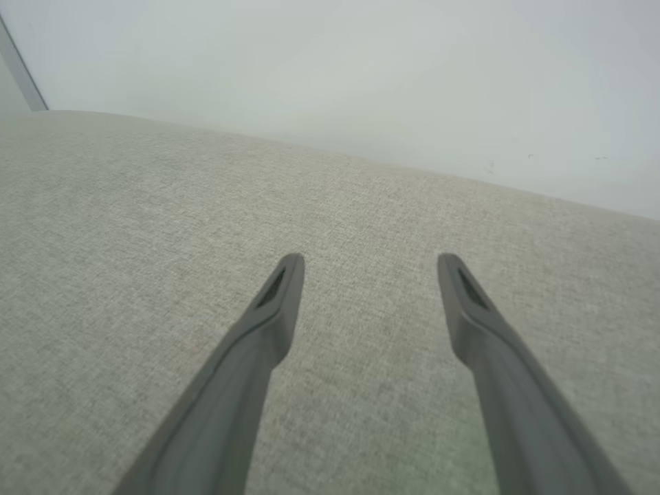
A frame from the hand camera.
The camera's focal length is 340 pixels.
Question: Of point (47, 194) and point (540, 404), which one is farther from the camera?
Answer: Point (47, 194).

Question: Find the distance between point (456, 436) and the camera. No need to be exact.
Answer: 10 centimeters.

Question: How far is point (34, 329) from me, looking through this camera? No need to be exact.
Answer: 15 centimeters.

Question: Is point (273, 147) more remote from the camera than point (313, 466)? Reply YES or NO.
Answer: YES.

